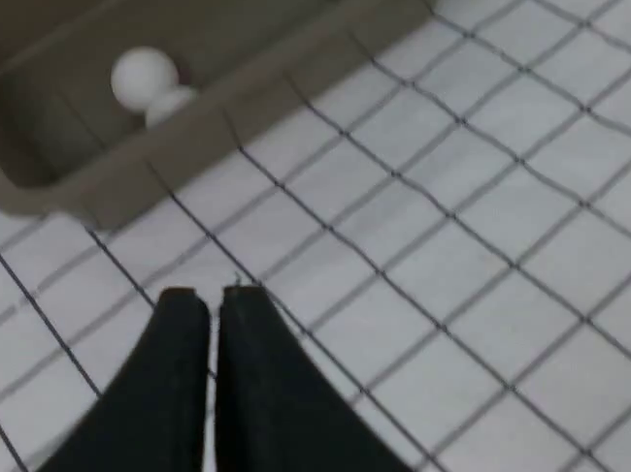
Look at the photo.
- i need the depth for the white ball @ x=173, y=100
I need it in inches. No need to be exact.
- approx. 20 inches
